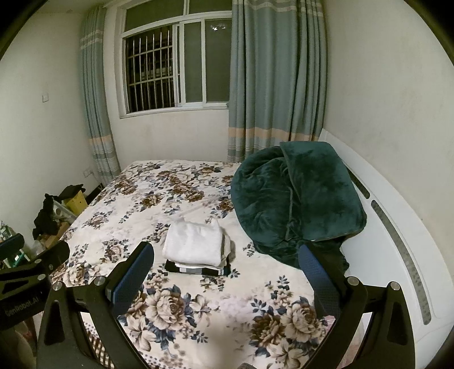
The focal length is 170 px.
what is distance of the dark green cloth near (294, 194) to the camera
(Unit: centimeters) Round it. 88 cm
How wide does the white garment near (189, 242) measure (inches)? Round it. 10 in
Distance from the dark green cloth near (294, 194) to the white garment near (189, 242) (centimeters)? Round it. 59 cm
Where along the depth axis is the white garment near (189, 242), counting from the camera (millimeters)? 692 mm
